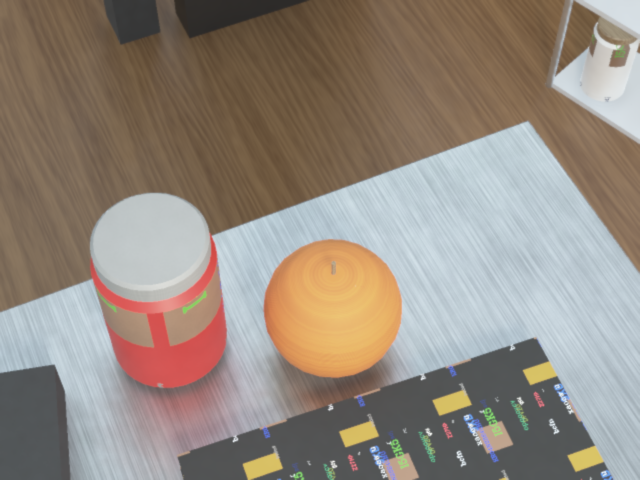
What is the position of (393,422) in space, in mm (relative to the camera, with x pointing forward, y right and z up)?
(648, 41, -102)

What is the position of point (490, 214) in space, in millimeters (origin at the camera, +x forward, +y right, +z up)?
(752, 110, 17)

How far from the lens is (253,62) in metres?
2.044

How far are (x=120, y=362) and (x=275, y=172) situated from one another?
124.3 cm

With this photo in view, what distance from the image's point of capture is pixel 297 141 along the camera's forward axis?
1.941 metres

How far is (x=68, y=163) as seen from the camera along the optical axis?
75.37 inches

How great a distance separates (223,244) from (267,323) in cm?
9.9

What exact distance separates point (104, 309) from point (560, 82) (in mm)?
1507

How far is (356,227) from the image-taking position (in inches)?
29.37

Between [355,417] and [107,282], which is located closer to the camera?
[107,282]

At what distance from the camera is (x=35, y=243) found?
71.76 inches

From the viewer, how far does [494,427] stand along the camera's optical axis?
2.121 ft

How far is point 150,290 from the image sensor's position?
59.2 cm

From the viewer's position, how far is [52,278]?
1785 mm

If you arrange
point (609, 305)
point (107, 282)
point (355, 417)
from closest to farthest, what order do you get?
point (107, 282) → point (355, 417) → point (609, 305)

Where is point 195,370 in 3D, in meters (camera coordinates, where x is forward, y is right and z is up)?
(0.667, -0.071, -0.075)

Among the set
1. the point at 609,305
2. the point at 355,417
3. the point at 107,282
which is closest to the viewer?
the point at 107,282

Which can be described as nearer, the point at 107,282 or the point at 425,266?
the point at 107,282

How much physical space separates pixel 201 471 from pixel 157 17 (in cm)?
152.7

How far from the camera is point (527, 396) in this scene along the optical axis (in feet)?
2.157

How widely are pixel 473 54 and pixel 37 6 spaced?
797 mm

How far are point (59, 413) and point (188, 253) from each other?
0.123 metres

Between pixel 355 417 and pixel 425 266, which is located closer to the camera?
pixel 355 417
